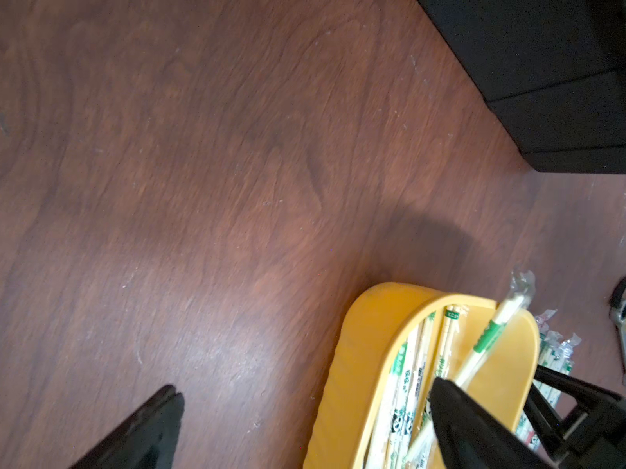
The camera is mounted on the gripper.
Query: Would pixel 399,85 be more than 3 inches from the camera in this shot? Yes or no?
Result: yes
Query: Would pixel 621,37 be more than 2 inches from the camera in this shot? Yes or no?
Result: yes
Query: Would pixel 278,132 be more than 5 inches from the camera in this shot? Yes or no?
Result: yes
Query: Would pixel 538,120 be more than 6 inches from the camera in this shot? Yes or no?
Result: yes
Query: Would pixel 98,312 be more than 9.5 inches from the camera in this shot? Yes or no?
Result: no
